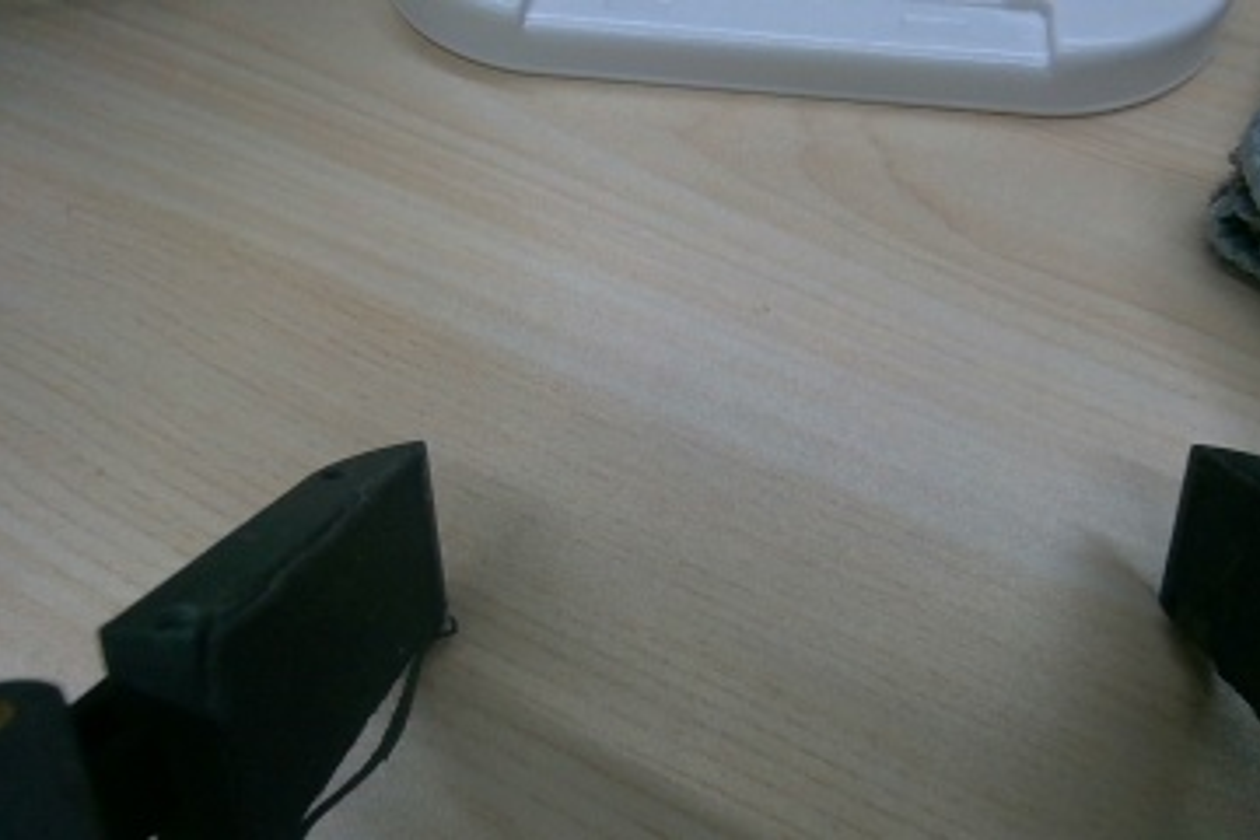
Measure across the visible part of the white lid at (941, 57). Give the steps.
Physical span: about 13.5 cm
Endpoints: (470, 57), (1205, 57)
Span in the image = 1205 - 470 = 735 px
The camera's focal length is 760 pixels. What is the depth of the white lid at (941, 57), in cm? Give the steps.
Depth = focal length * physical span / span in the image = 760 * 13.5 / 735 = 14.0 cm
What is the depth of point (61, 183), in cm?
13.2
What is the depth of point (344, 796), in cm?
8.7
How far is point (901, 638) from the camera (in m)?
0.10
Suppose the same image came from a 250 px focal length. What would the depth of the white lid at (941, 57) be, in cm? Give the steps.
Depth = focal length * physical span / span in the image = 250 * 13.5 / 735 = 4.6 cm
